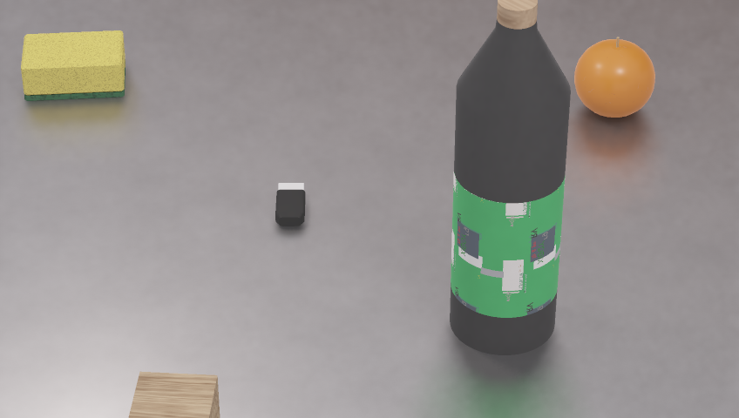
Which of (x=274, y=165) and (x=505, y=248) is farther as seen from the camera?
(x=274, y=165)

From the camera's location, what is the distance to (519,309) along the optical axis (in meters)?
1.662

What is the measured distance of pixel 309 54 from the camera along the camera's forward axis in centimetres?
206.0

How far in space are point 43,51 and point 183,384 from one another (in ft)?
1.765

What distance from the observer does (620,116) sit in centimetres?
195.2

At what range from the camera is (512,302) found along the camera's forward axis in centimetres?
165.6

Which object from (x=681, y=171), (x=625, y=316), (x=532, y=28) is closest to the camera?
(x=532, y=28)

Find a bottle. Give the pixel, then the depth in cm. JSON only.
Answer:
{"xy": [508, 187], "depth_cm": 158.8}

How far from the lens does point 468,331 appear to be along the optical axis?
168.9 centimetres

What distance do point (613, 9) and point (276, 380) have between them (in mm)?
666

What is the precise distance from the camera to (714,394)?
165.0cm

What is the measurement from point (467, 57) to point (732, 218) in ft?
1.153

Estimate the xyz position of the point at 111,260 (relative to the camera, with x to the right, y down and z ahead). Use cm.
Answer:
(-22.4, 4.5, 179.1)

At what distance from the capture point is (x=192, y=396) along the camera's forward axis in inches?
61.38

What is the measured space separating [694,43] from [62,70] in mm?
630

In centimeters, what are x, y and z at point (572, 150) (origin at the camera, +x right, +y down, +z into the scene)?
(18.9, -5.5, 192.5)

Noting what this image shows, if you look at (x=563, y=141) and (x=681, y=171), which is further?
(x=681, y=171)

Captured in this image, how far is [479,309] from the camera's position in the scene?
166.8 cm
